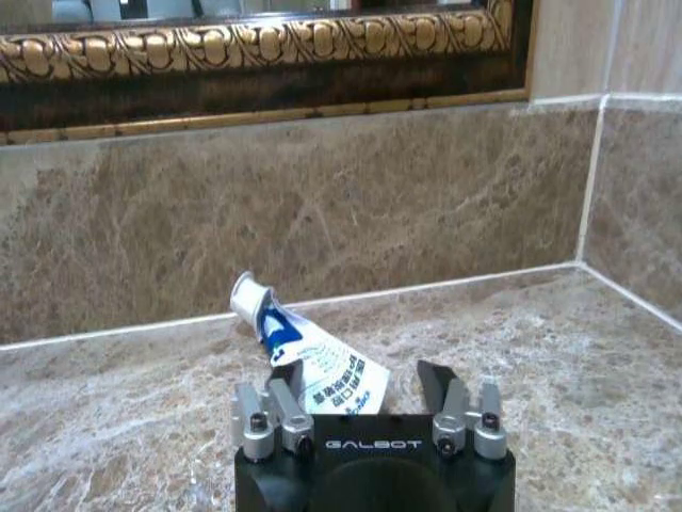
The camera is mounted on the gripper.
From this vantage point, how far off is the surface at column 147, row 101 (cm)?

26.0 centimetres

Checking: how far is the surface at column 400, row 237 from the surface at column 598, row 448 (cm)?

18.4 centimetres

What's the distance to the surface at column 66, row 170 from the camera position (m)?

0.266 metres

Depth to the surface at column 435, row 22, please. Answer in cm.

26.3 centimetres

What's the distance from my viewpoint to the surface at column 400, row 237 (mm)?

320 millimetres

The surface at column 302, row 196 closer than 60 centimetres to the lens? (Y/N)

Y

